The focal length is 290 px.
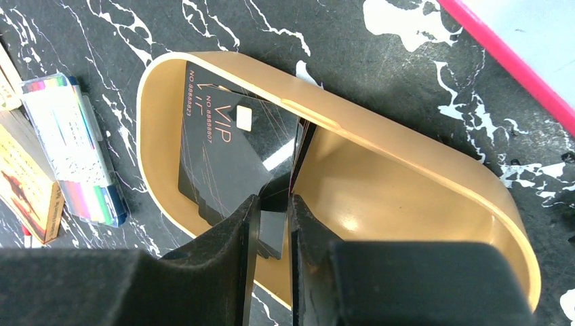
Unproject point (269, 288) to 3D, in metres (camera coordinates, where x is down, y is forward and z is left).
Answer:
(0.064, 0.155, 0.010)

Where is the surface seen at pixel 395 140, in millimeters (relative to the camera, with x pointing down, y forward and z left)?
(-9, 107, -39)

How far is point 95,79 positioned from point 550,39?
0.939 feet

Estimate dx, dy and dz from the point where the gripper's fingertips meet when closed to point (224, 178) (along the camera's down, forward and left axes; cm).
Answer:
(-1.1, 1.1, 2.7)

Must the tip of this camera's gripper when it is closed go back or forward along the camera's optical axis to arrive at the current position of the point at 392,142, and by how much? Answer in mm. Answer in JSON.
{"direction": "back", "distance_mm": 45}

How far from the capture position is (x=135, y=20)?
19.5 centimetres

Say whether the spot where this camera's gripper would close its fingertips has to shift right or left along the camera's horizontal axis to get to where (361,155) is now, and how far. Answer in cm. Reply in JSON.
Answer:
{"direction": "right", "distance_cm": 4.3}

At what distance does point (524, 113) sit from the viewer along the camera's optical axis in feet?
0.361

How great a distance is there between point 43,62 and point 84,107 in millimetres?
76

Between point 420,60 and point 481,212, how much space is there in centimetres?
7.0

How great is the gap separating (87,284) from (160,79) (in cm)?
13.8

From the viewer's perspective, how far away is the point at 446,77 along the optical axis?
119 mm

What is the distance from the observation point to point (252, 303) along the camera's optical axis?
0.796 ft

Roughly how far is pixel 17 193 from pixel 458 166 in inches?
20.29

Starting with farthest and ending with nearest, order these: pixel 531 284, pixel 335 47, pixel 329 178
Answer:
pixel 329 178
pixel 335 47
pixel 531 284

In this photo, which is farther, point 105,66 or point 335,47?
point 105,66

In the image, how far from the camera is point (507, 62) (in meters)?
0.087

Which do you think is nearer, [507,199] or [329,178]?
[507,199]

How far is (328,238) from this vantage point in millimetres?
87

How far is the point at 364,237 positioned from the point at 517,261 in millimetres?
72

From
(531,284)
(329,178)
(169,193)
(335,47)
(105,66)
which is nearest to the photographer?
(531,284)

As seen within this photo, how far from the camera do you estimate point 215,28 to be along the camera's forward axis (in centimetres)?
16.6

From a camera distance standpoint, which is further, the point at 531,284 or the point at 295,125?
the point at 295,125

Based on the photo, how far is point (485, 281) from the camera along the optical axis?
3.1 cm

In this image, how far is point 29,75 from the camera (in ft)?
0.983

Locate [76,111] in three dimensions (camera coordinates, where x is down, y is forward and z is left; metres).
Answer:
(-0.047, 0.251, 0.182)

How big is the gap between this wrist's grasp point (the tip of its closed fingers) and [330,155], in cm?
3.8
